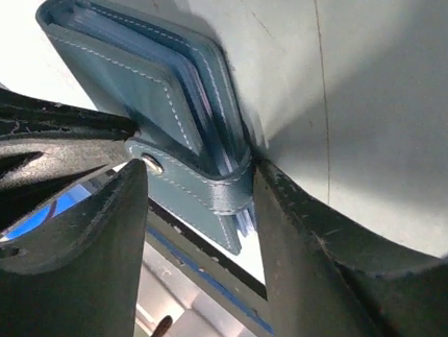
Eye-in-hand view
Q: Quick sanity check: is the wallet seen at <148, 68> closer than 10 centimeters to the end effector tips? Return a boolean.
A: true
